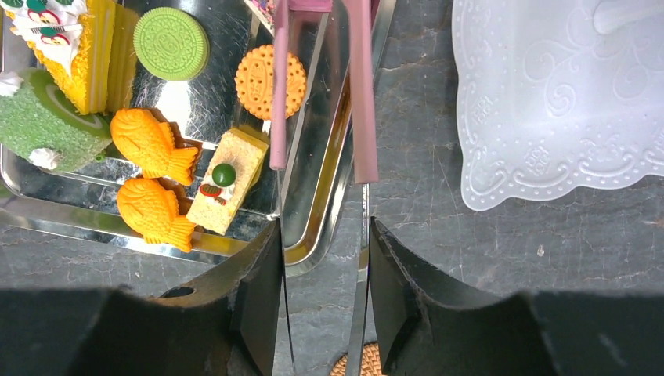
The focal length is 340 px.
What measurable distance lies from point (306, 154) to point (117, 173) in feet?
0.448

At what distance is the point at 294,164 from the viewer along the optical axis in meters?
0.251

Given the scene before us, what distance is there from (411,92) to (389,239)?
160mm

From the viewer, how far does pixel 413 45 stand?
237 mm

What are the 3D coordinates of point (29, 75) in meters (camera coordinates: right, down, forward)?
(-0.171, -0.064, 0.190)

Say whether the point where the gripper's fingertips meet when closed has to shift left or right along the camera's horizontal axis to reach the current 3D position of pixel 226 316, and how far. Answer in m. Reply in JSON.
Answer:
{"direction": "left", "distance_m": 0.017}

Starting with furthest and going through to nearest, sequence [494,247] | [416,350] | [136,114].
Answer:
[494,247]
[136,114]
[416,350]

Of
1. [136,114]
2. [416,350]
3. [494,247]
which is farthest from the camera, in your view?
[494,247]

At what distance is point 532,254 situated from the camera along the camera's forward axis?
28.8cm

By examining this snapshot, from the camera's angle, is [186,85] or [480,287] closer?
[186,85]

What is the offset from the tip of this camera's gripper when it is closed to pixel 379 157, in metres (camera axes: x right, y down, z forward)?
(0.039, -0.041, 0.106)

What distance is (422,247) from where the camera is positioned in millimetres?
278

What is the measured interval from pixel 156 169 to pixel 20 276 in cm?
14.5

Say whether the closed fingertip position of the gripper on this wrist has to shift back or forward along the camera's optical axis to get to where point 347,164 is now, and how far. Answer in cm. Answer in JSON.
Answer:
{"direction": "forward", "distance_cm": 10.1}

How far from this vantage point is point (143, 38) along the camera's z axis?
215 mm

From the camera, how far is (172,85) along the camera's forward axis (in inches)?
9.08

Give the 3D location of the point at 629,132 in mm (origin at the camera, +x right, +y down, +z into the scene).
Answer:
(231, -44, 260)

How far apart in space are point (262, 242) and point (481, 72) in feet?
0.669

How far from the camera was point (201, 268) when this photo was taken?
0.268 meters

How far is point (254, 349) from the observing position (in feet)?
0.261

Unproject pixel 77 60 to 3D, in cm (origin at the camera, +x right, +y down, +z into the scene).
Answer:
(-14.7, -7.5, 19.5)

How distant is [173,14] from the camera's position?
0.697ft

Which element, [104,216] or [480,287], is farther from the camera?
[480,287]

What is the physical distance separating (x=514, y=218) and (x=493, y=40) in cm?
14.1

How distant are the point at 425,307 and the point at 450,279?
30 millimetres

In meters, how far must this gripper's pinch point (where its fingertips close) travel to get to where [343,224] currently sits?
0.119

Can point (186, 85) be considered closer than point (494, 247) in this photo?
Yes
